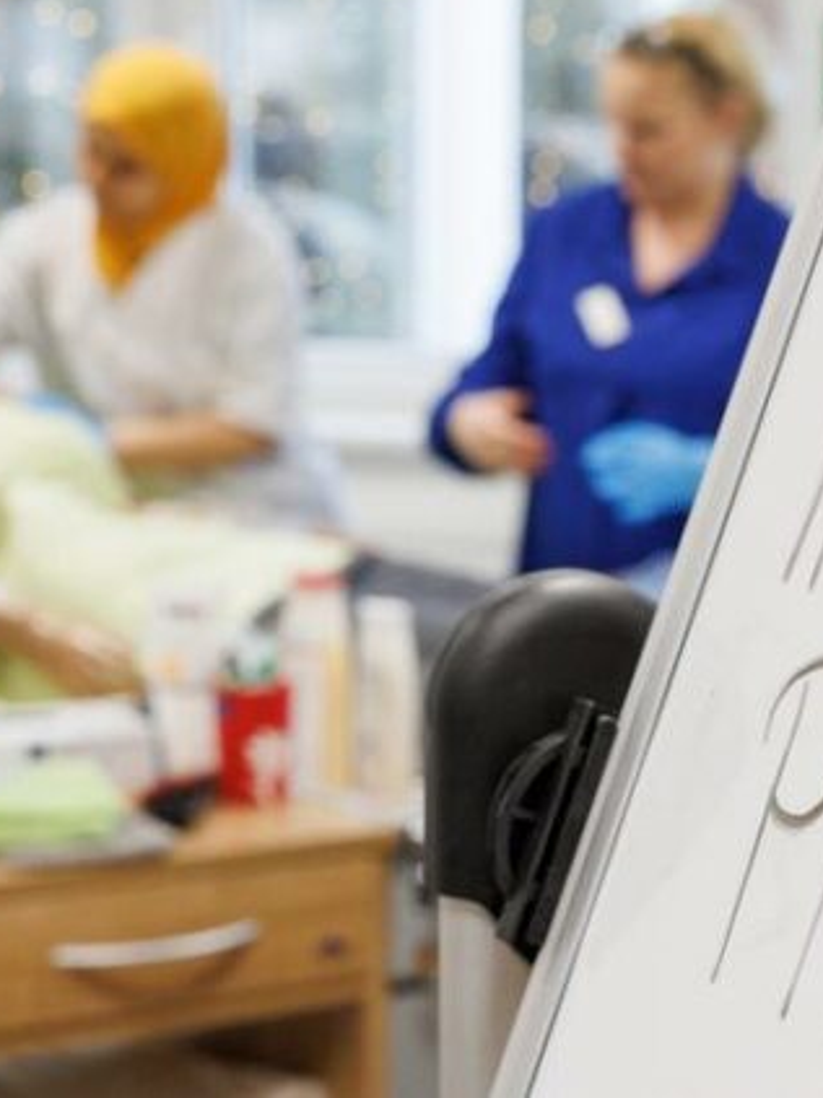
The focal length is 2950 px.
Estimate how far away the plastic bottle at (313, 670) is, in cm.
308.0
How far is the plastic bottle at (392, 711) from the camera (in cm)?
312.7
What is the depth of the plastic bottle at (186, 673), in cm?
288.9
